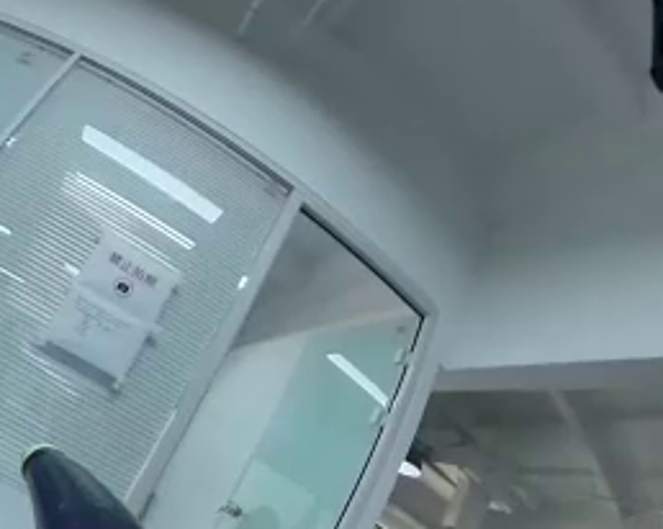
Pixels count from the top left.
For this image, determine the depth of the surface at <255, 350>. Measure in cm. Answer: 191.7
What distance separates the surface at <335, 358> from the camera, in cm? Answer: 211.3
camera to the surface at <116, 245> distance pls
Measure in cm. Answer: 133.8
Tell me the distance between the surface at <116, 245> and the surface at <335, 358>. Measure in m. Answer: 1.262
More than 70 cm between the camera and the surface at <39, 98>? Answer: Yes
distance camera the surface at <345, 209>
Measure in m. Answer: 2.137
